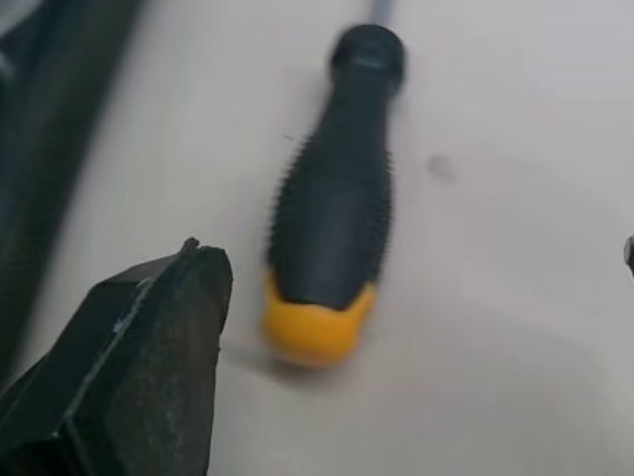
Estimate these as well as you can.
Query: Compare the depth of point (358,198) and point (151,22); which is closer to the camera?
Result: point (358,198)
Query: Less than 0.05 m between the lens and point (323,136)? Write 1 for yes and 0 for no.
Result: 0
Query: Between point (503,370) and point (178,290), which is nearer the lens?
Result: point (178,290)
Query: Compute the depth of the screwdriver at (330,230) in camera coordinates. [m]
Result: 0.109 m
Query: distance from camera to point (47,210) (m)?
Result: 0.121 m
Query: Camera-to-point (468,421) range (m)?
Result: 0.099 m
